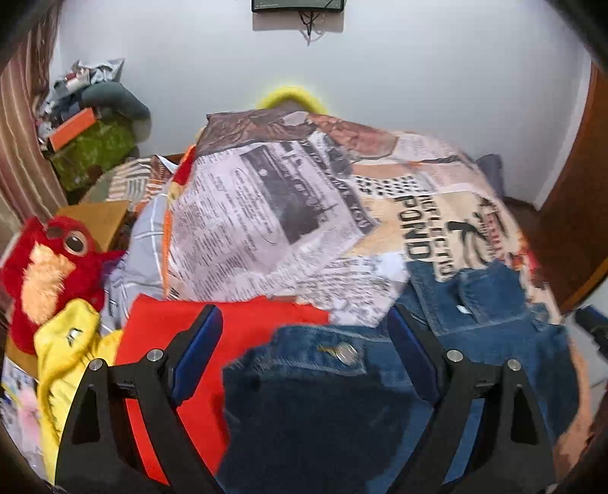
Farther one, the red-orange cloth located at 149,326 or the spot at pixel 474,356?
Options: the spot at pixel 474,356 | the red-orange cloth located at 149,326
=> the red-orange cloth located at 149,326
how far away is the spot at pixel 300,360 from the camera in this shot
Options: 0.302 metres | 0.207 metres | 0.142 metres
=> 0.142 metres
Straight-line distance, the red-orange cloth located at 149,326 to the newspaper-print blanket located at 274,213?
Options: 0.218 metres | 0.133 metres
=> 0.218 metres
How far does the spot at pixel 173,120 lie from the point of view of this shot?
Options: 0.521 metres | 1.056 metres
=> 1.056 metres
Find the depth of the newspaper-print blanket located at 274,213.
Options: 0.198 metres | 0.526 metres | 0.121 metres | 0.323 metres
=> 0.323 metres
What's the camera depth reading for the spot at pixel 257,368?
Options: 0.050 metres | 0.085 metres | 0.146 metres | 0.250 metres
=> 0.146 metres
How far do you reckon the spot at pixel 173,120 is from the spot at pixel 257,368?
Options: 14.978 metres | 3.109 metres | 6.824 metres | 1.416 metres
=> 1.416 metres
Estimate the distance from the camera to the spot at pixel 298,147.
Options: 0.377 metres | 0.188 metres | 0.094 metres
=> 0.377 metres
